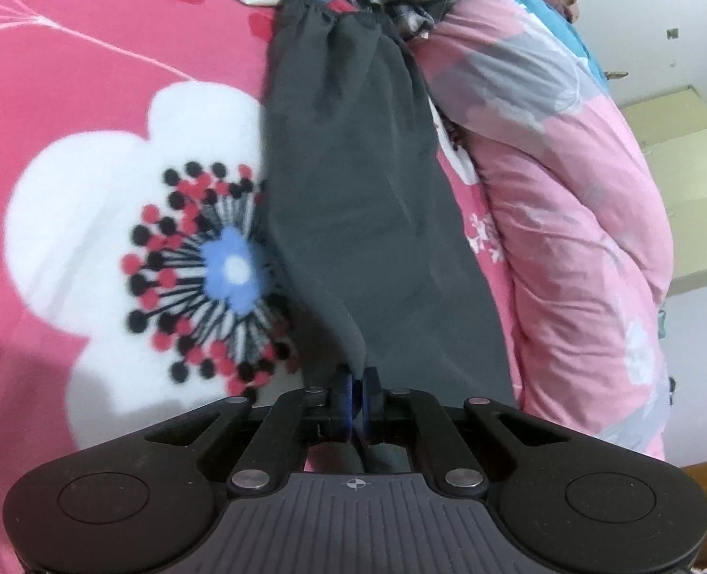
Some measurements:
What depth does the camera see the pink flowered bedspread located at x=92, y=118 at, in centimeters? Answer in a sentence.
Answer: The depth of the pink flowered bedspread located at x=92, y=118 is 14 cm.
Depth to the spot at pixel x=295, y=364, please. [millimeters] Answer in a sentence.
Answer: The depth of the spot at pixel x=295, y=364 is 197 mm.
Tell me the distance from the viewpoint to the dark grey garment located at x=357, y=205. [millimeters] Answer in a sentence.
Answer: From the viewpoint of this photo, the dark grey garment located at x=357, y=205 is 247 mm away.
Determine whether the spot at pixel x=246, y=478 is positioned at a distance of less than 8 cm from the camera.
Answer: yes
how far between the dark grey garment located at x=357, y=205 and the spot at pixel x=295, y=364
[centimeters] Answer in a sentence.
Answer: The Euclidean distance from the dark grey garment located at x=357, y=205 to the spot at pixel x=295, y=364 measures 12 cm.
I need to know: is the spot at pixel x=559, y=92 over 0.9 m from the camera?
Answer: no
